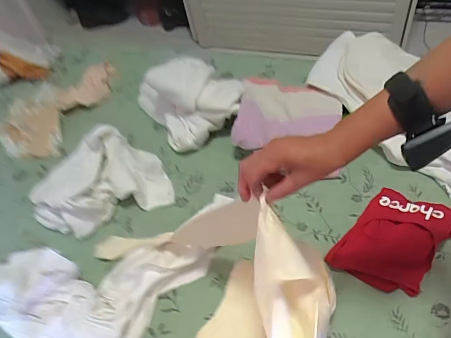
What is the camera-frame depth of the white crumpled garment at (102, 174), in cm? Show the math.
Edge pixels: (33, 215), (163, 166)
Actual size across the line of sight ≈ 33.5 cm
Size in the image = √((163 − 33)² + (215 − 166)²) = 139 px
Focal length ≈ 370 px
Depth = focal length × actual size ÷ size in the image = 370 × 33.5 ÷ 139 = 89.2 cm
